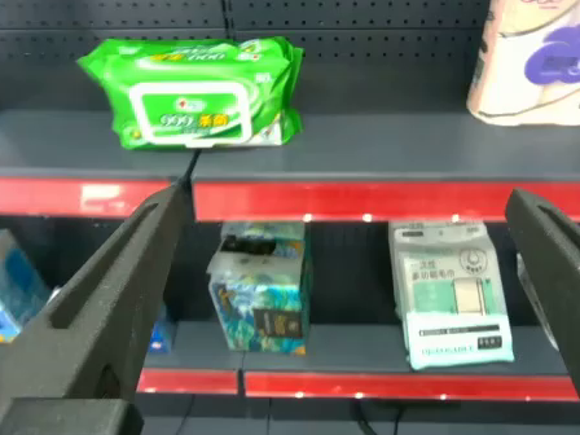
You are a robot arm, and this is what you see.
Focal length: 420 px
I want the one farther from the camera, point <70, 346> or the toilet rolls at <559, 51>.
Probably the toilet rolls at <559, 51>.
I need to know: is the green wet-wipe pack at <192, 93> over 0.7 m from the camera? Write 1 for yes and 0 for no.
0
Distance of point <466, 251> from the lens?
It's about 0.738 m away.
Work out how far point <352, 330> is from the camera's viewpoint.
0.782 m, roughly.
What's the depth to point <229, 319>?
Depth: 0.714 m.
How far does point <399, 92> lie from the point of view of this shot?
Roughly 0.583 m.
